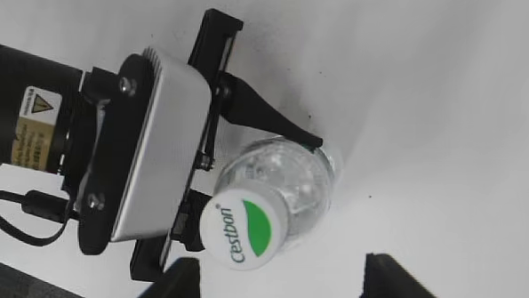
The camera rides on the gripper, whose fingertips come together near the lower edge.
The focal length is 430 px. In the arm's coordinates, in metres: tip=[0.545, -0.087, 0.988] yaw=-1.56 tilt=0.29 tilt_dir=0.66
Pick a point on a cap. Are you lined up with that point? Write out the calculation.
Cap: at (244, 229)
Where the gripper would land: (317, 202)
Error right in the picture ≈ -0.020 m
Error up in the picture ≈ 0.007 m (measured in the arm's xy plane; from this camera angle, the point appears below the landing spot)
Picture right, in the arm's axes = (cos(yaw), sin(yaw)) = (cos(-1.56), sin(-1.56)) = (0.011, -1.000)
Picture up, in the arm's axes = (-sin(yaw), cos(yaw)) = (1.000, 0.011)
Move = error right × picture right + error up × picture up = -0.020 × (0.011, -1.000) + 0.007 × (1.000, 0.011) = (0.007, 0.020) m
New position = tip + move = (0.545, -0.087) + (0.007, 0.020) = (0.552, -0.067) m
Distance to move = √(0.007² + 0.020²) = 0.021 m
Lined up (within 0.02 m)? 0.021 ≥ 0.02, so no
